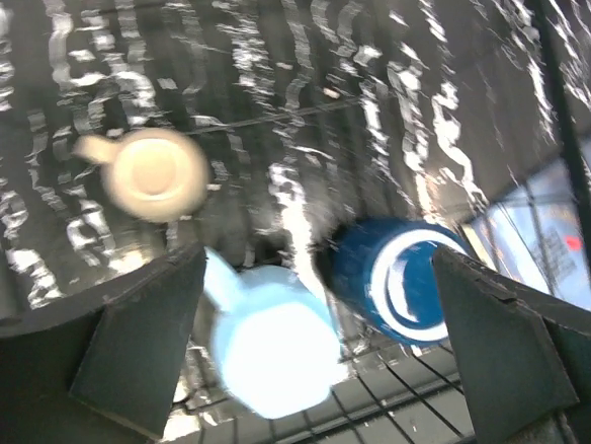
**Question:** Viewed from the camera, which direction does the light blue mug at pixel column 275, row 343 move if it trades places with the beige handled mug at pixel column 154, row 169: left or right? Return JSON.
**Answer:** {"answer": "left"}

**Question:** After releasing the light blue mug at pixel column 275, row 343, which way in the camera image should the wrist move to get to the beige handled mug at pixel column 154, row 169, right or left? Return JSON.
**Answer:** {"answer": "left"}

